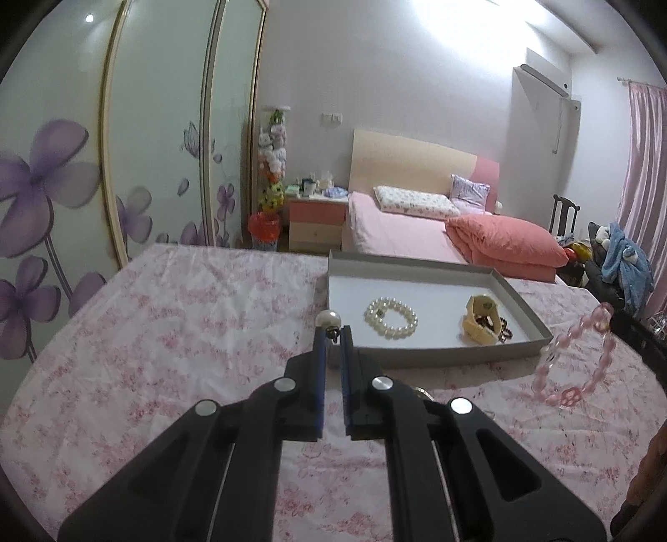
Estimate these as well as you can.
the point at column 304, row 181 observed depth = 6.6 feet
depth of the point at column 385, row 171 = 6.7 feet
true distance the point at column 479, row 206 to the point at column 353, row 166 = 4.0 feet
the point at column 263, row 376 camera distance = 0.8 feet
extra depth of the point at column 353, row 166 over the point at column 279, row 303 = 5.6 feet
